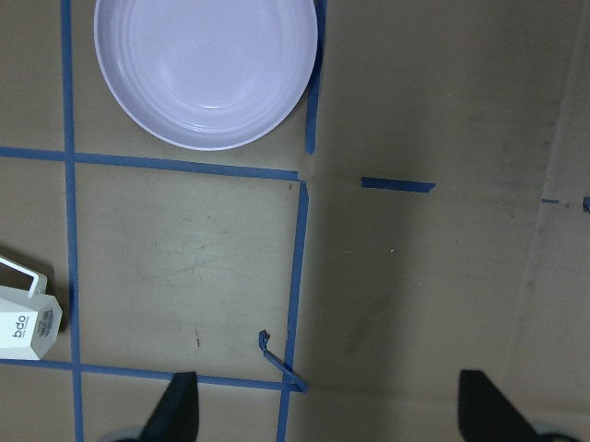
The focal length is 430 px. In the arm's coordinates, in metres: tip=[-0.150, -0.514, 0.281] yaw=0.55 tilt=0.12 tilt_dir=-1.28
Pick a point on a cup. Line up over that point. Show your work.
Cup: at (29, 313)
Where the gripper would land: (318, 217)
Offset right in the picture ~ -0.280 m
Offset up in the picture ~ -0.084 m
Picture right, in the arm's axes = (cos(yaw), sin(yaw)) = (cos(0.55), sin(0.55)) = (0.853, 0.523)
Picture up, in the arm's axes = (-sin(yaw), cos(yaw)) = (-0.523, 0.853)
Move = offset right * picture right + offset up * picture up = -0.280 * (0.853, 0.523) + (-0.084) * (-0.523, 0.853) = (-0.195, -0.218) m
Target = tip + move = (-0.150, -0.514) + (-0.195, -0.218) = (-0.345, -0.732) m
Distance to move = sqrt((-0.195)**2 + (-0.218)**2) = 0.292 m
Already lined up (within 0.02 m)? 0.292 >= 0.02, so no
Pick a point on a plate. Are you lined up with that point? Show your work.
Plate: at (207, 74)
Where the gripper would land: (318, 217)
Offset right in the picture ~ -0.105 m
Offset up in the picture ~ 0.141 m
Picture right, in the arm's axes = (cos(yaw), sin(yaw)) = (cos(0.55), sin(0.55)) = (0.853, 0.523)
Picture up, in the arm's axes = (-sin(yaw), cos(yaw)) = (-0.523, 0.853)
Move = offset right * picture right + offset up * picture up = -0.105 * (0.853, 0.523) + 0.141 * (-0.523, 0.853) = (-0.163, 0.065) m
Target = tip + move = (-0.150, -0.514) + (-0.163, 0.065) = (-0.313, -0.449) m
Distance to move = sqrt((-0.163)**2 + 0.065**2) = 0.175 m
Lined up (within 0.02 m)? 0.175 >= 0.02, so no
